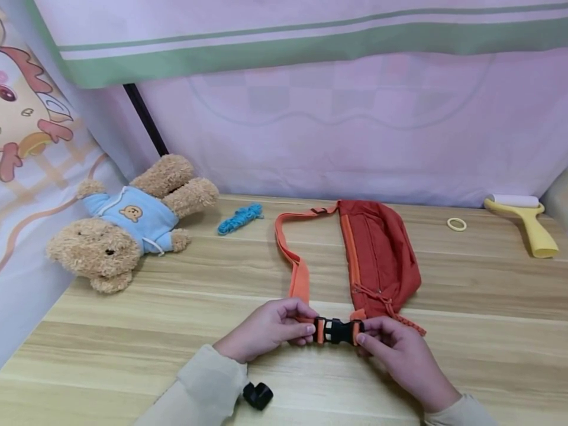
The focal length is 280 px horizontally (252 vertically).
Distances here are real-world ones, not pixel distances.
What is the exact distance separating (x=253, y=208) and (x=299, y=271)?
0.22 metres

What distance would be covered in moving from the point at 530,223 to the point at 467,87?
34.9 centimetres

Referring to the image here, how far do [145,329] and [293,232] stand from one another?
33.9cm

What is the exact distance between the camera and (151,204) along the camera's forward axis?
0.59 metres

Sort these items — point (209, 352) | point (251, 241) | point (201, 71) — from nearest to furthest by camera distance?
point (209, 352) < point (201, 71) < point (251, 241)

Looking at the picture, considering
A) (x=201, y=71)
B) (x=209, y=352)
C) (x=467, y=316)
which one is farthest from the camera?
(x=201, y=71)

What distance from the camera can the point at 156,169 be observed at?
2.007ft

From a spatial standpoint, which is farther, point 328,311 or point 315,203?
point 315,203

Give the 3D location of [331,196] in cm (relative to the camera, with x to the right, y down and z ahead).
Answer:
(13.0, -5.0, 75.6)

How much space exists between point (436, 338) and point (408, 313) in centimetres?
5.7

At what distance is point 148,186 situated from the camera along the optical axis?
2.002 ft

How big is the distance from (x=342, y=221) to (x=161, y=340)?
424mm

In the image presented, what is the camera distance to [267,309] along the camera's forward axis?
0.42 metres

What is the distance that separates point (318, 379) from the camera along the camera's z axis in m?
0.42

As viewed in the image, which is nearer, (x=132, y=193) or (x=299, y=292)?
(x=299, y=292)

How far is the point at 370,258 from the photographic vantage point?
550mm

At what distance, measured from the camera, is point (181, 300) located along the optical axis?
1.699 ft

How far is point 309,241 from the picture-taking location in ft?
2.04

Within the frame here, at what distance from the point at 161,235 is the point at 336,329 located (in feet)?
1.30

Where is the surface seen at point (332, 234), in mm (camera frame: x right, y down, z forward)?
(111, 54, 633)

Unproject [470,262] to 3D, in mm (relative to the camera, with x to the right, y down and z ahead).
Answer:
(384, 112, 559)

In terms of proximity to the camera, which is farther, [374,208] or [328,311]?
[374,208]

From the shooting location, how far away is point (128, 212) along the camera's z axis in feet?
1.86
